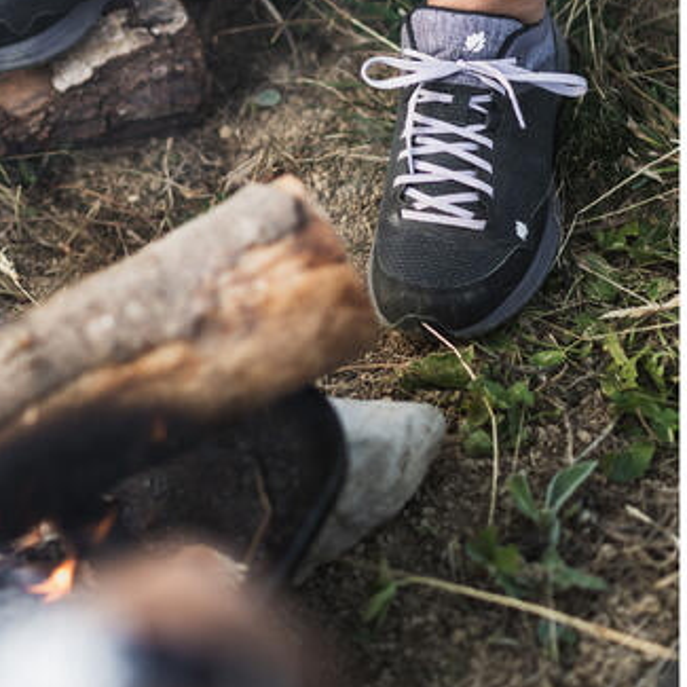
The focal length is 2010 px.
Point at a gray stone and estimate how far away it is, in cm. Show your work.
Location: (375, 470)
Opposite edges: (296, 582), (413, 404)
Size in the image = sqrt((413 - 296)^2 + (582 - 404)^2) = 213 px
Physical size ≈ 11.8 cm
Distance from the camera = focal length * physical size / size in the image = 2010 * 11.8 / 213 = 111.4 cm
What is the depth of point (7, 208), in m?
1.364
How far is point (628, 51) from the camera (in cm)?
133.2
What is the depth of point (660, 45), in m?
1.334
